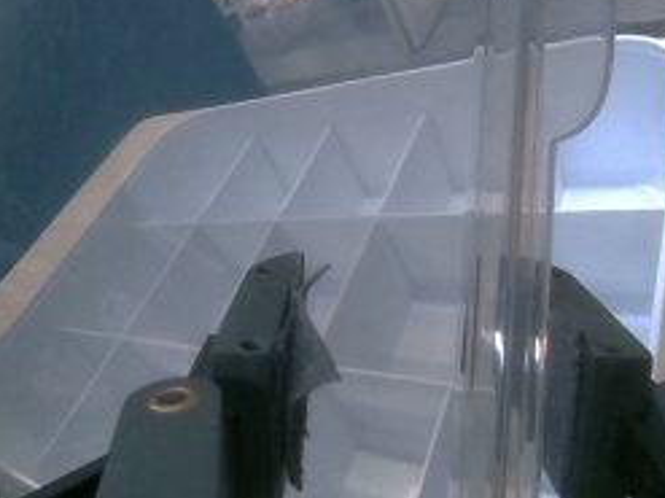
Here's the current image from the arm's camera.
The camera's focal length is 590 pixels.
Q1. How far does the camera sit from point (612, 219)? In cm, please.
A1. 28.5 cm

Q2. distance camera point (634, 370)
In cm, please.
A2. 7.5 cm

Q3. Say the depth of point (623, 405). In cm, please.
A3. 7.6 cm

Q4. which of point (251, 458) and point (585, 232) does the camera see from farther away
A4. Point (585, 232)

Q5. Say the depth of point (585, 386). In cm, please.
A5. 7.6 cm

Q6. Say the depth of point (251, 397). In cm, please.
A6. 7.7 cm

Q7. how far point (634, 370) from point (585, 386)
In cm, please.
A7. 0.6 cm

